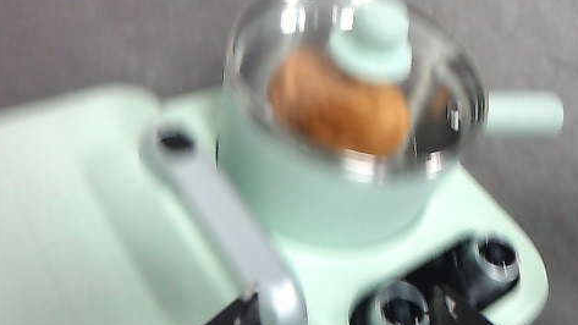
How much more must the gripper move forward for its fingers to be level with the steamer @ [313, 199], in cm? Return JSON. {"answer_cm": 17.7}
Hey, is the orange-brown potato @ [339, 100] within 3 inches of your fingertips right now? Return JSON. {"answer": false}
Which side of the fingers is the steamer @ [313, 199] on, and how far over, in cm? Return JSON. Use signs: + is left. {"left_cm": 2.0}
